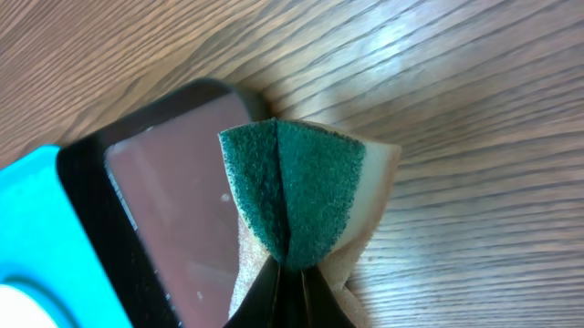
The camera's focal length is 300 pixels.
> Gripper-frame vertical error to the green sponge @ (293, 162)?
Up 0.036 m
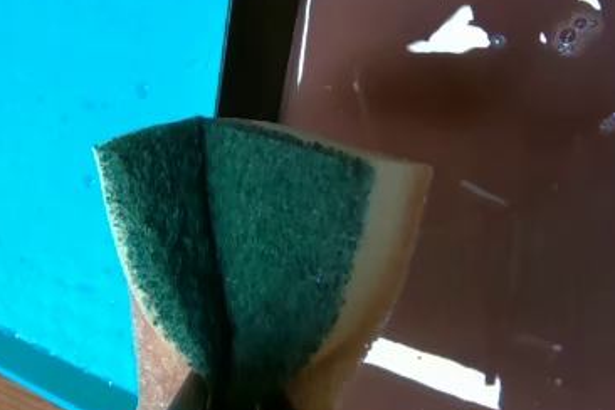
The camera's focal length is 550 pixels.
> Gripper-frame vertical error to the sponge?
Up 0.031 m
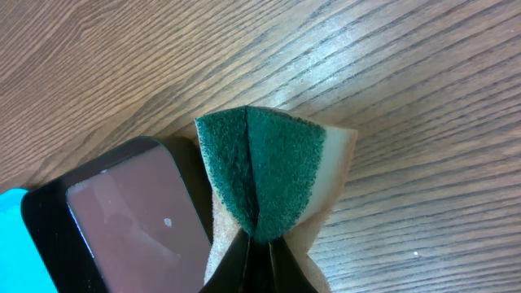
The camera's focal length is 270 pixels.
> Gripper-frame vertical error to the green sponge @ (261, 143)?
Up 0.037 m
